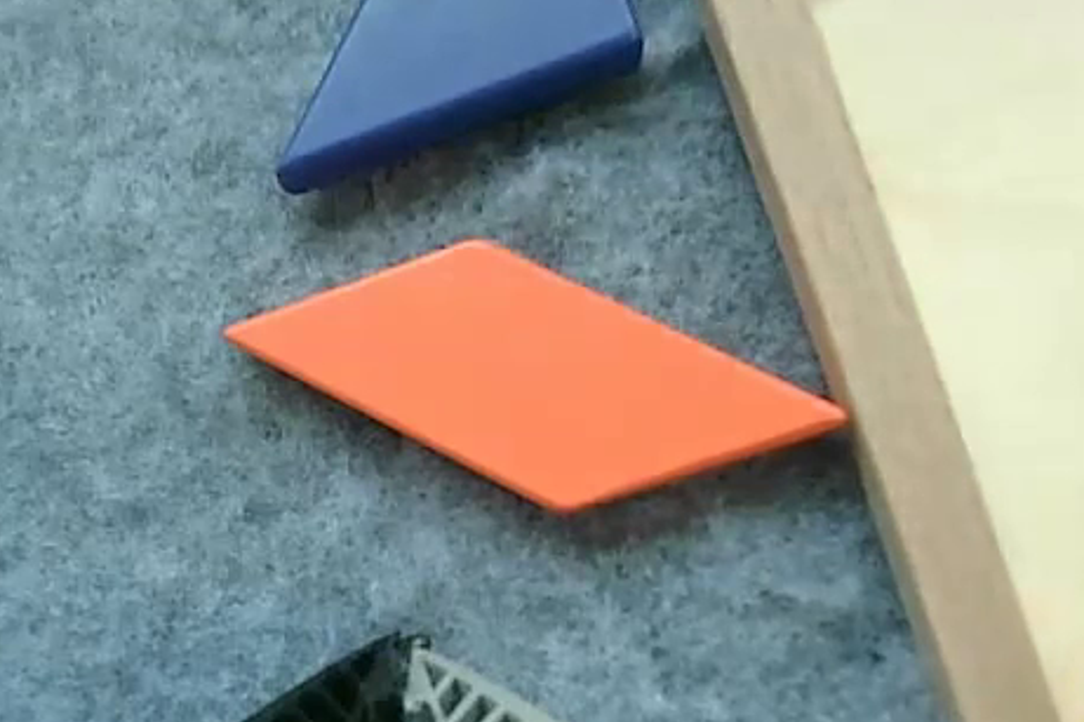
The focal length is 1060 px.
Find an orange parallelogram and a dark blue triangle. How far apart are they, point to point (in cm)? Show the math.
Orange parallelogram: at (553, 389), depth ≈ 12.3 cm
Dark blue triangle: at (464, 41), depth ≈ 12.8 cm
Difference in the image plane ≈ 4.3 cm
Depth difference = 12.8 − 12.3 = 0.5 cm
Straight-line distance = √(difference in the image plane² + depth difference²) = √(4.3² + 0.5²) = 4.3 cm
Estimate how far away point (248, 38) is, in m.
0.142
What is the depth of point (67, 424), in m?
0.142
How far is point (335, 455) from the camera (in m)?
0.137
